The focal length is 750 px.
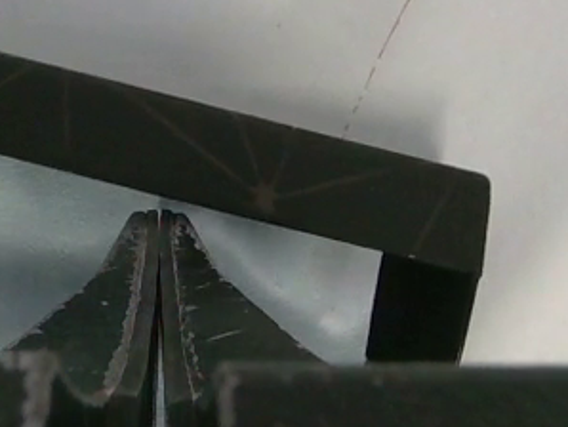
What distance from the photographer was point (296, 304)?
0.163 metres

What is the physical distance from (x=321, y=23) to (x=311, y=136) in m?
0.039

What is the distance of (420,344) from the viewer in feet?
0.483

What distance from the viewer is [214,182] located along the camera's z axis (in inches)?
5.16

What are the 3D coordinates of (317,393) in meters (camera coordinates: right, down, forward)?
(0.001, 0.008, 0.035)

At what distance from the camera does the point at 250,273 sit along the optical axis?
6.36 inches

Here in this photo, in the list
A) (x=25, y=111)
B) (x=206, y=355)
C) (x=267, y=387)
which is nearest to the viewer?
(x=267, y=387)

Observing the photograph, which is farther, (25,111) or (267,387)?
(25,111)

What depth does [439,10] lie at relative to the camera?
6.40 inches

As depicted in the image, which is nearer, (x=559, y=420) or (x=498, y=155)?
(x=559, y=420)

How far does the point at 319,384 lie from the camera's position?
0.036m

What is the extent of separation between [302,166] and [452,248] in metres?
0.030

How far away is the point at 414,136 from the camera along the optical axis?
0.164 meters

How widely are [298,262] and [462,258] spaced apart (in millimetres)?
38

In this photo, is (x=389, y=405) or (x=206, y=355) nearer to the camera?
(x=389, y=405)

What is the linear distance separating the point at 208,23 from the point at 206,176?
0.145 feet

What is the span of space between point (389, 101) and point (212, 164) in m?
0.050

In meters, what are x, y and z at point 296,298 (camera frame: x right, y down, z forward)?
(0.002, 0.018, 0.163)

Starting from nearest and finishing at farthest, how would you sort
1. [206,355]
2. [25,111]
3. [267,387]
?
[267,387] → [206,355] → [25,111]

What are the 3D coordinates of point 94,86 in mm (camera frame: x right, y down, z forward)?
(-34, -23, 132)

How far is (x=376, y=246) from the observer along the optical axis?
0.134m

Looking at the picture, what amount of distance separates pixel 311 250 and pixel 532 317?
0.048 m

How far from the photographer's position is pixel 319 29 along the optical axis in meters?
0.161
